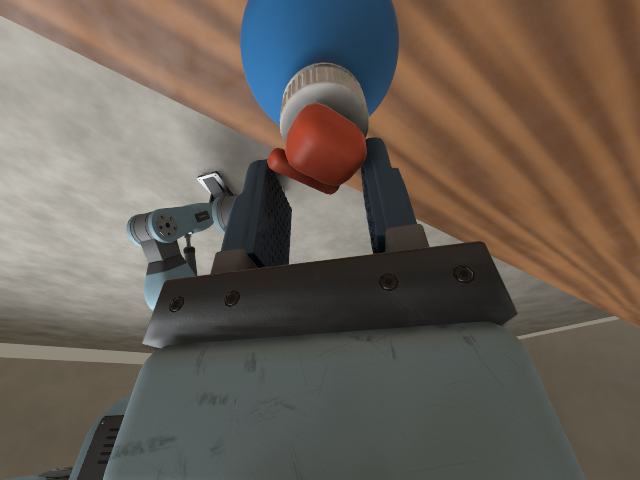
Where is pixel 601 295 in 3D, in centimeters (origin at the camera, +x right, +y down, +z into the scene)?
(102.2, 20.2, 89.6)

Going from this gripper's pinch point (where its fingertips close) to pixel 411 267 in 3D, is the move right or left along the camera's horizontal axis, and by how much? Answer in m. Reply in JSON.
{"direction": "right", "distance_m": 0.023}

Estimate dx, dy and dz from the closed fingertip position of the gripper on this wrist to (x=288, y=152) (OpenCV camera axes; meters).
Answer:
(-0.012, -0.001, -0.036)

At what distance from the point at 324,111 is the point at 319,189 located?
0.035m

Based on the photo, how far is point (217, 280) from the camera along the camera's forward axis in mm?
74

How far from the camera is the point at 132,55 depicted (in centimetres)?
26.4

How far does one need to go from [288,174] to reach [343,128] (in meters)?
0.030

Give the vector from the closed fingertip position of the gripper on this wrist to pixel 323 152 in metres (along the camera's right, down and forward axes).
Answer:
(0.001, 0.000, -0.040)

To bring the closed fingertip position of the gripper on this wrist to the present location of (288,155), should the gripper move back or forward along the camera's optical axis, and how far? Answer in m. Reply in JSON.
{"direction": "back", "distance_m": 0.035}

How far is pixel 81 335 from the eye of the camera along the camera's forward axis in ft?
12.281

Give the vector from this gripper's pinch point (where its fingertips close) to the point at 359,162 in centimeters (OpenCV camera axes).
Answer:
(1.5, 0.2, -3.4)

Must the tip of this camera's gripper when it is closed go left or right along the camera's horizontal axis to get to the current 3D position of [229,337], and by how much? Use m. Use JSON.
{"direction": "left", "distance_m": 0.024}

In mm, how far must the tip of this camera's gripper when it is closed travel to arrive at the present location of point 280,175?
1269

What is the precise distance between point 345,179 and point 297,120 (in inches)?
1.11

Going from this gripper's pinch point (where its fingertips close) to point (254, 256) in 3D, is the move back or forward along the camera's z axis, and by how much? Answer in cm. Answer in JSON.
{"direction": "back", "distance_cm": 3.9}

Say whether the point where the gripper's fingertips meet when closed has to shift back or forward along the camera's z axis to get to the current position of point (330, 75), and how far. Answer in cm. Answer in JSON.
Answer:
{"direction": "back", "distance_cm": 3.4}

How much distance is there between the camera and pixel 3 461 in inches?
168.36

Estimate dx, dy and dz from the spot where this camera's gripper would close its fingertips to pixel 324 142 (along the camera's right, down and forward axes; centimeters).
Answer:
(0.1, -0.3, -4.2)

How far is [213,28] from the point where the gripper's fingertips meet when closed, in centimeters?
24.2

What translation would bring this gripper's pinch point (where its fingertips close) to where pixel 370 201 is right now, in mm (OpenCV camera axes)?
(18, 17, -39)
